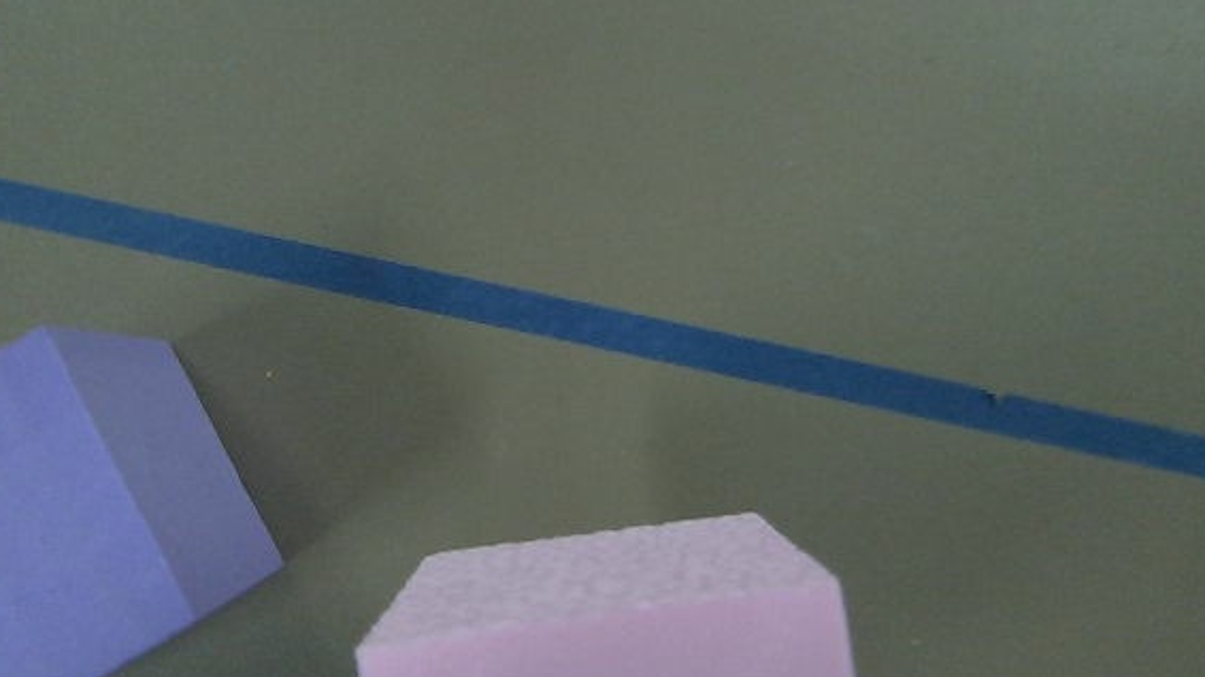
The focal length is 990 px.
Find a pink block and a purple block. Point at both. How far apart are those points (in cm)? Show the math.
Pink block: pixel (609, 658), depth ≈ 11.5 cm
Purple block: pixel (37, 548), depth ≈ 15.3 cm
Offset across the image ≈ 8.7 cm
Depth offset = 15.3 - 11.5 = 3.8 cm
Straight-line distance = √(offset across the image² + depth offset²) = √(8.7² + 3.8²) = 9.5 cm
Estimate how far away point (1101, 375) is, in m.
0.22
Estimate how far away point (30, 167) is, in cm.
22.2
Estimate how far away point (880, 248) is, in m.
0.22
